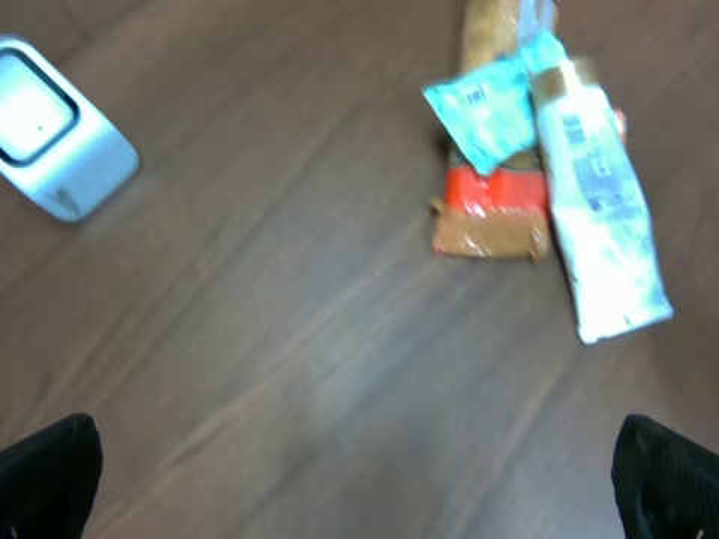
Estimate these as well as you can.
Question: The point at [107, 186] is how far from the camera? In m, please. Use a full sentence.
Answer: From where the picture was taken, the point at [107, 186] is about 0.426 m away.

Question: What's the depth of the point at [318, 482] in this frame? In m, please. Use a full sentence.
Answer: In camera coordinates, the point at [318, 482] has a depth of 0.362 m.

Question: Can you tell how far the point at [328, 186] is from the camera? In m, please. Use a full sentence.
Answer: From where the picture was taken, the point at [328, 186] is about 0.434 m away.

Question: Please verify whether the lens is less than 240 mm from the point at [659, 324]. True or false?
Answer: False.

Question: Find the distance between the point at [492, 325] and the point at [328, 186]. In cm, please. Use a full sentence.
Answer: The 3D distance between the point at [492, 325] and the point at [328, 186] comes to 18.4 cm.

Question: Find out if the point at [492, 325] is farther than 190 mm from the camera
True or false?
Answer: True.

